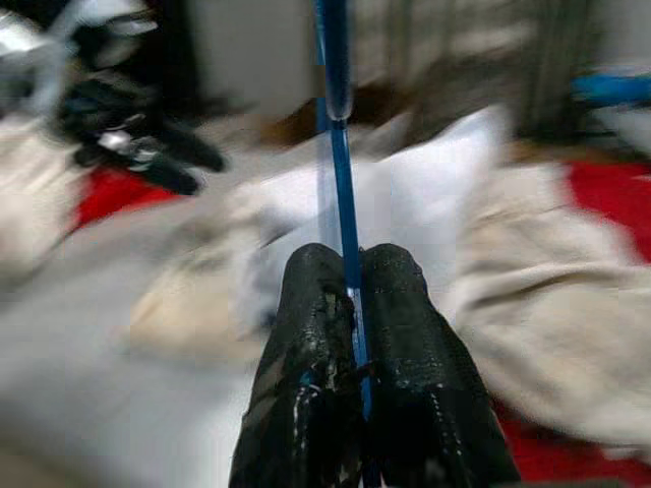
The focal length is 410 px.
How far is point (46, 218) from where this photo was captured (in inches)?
19.30

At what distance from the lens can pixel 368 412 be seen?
6.4 centimetres

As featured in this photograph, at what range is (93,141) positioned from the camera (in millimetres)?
284

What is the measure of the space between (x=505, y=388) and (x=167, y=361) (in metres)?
0.230

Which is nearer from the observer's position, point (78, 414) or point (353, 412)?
point (353, 412)

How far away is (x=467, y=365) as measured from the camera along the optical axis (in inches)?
2.51

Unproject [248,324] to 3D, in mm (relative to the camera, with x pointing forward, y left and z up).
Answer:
(327, 62, -69)

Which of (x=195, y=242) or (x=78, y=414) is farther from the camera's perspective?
(x=195, y=242)

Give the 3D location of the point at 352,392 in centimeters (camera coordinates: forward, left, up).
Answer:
(6.1, -0.4, -2.3)

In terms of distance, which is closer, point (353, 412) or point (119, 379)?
point (353, 412)

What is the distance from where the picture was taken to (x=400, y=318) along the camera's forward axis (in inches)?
2.68

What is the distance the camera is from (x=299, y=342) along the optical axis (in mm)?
62

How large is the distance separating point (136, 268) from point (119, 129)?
0.189 metres

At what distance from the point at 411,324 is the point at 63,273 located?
461mm

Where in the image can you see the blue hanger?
(336,154)

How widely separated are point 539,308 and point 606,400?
0.054 meters

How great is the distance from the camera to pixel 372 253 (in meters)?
0.092

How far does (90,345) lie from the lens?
0.324 m
